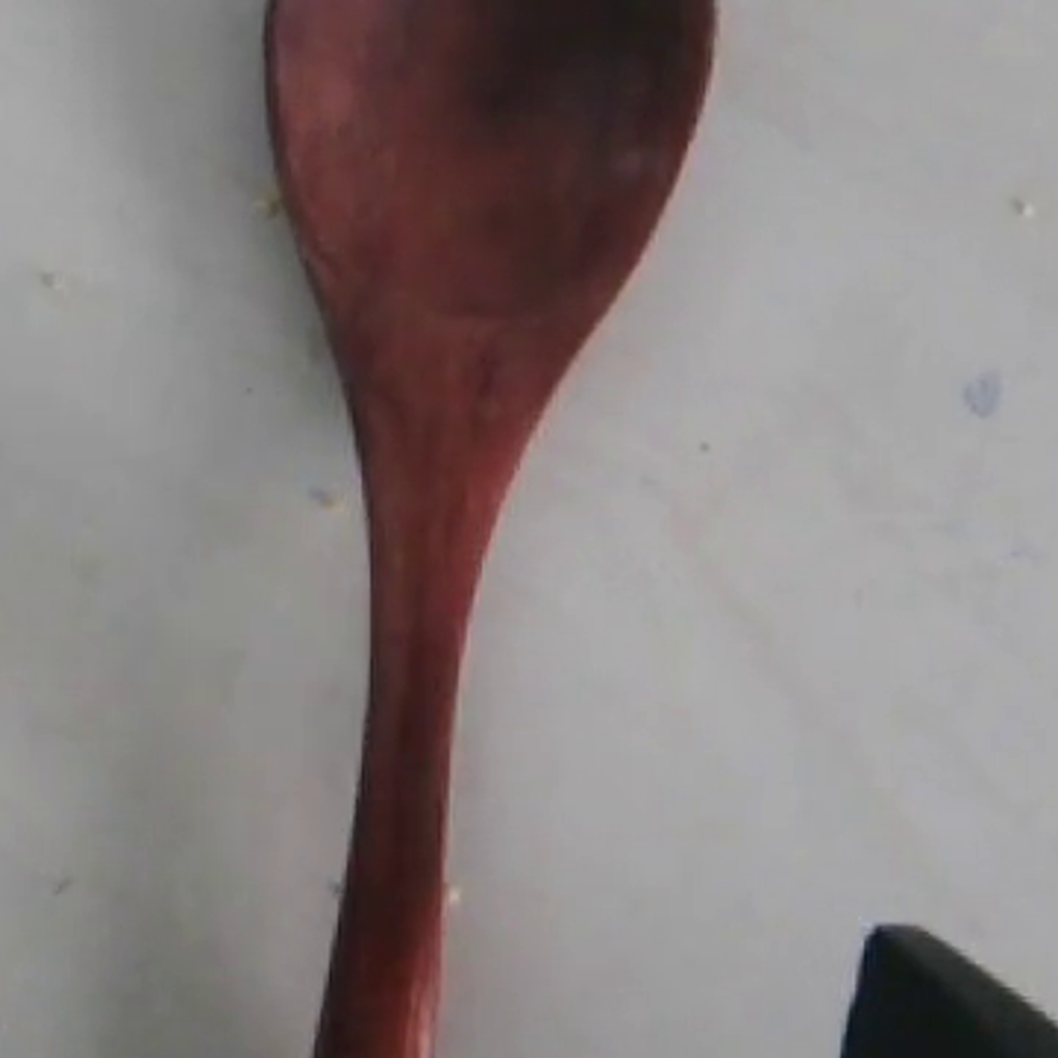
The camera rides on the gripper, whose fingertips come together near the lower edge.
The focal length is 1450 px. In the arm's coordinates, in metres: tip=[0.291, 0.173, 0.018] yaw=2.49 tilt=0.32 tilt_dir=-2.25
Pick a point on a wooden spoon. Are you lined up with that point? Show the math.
Wooden spoon: at (477, 148)
Spot straight below the gripper: (417, 962)
Gap right in the picture ≈ 0.003 m
Gap up in the picture ≈ 0.078 m
Picture right, in the arm's axes = (cos(yaw), sin(yaw)) = (cos(2.49), sin(2.49)) = (-0.795, 0.606)
Picture up, in the arm's axes = (-sin(yaw), cos(yaw)) = (-0.606, -0.795)
Move = gap right × picture right + gap up × picture up = 0.003 × (-0.795, 0.606) + 0.078 × (-0.606, -0.795) = (-0.050, -0.060) m
Target = tip + move = (0.291, 0.173) + (-0.050, -0.060) = (0.241, 0.113) m
Distance to move = √((-0.050)² + (-0.060)²) = 0.078 m
Lined up (within 0.02 m)? 0.078 ≥ 0.02, so no
